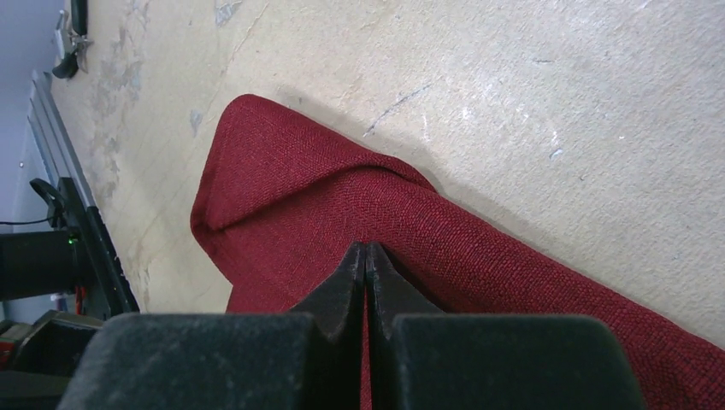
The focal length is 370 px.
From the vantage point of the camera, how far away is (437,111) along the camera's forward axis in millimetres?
139

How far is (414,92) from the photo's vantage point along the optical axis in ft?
0.474

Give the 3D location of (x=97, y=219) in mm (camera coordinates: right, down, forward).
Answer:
(-279, 9, 376)

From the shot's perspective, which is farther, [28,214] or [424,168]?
[28,214]

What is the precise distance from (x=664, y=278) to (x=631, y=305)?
0.039ft

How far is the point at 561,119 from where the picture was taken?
11.3cm

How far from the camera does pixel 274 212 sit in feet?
0.594

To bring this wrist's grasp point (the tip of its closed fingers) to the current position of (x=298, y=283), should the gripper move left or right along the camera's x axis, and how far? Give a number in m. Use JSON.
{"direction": "left", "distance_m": 0.031}

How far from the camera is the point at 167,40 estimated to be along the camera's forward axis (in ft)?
0.886

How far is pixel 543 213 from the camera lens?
117 mm

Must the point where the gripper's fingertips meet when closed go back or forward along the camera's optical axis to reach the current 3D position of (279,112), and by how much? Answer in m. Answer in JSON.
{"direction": "forward", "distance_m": 0.027}

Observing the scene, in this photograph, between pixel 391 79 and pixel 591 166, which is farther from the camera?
pixel 391 79

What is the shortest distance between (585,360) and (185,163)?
27.5 centimetres

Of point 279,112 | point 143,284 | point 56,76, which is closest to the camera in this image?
point 279,112

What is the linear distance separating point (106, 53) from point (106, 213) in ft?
0.503

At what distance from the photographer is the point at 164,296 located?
11.21 inches

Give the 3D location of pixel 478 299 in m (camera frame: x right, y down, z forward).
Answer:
(0.035, 0.028, 0.118)

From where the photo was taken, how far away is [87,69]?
38.2 centimetres

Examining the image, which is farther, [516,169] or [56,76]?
[56,76]

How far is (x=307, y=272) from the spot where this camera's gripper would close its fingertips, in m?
0.035

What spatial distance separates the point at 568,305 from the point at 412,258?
5.1 cm

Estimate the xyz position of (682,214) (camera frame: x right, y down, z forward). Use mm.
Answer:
(82, 1, 96)

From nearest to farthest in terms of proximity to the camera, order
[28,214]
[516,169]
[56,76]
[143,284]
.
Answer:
[516,169], [143,284], [56,76], [28,214]

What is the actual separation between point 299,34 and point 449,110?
0.309ft

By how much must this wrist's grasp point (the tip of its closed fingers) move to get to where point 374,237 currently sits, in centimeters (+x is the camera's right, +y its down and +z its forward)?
(0.4, -0.5, -0.6)

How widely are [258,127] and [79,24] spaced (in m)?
0.344

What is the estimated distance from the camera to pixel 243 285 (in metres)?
0.203
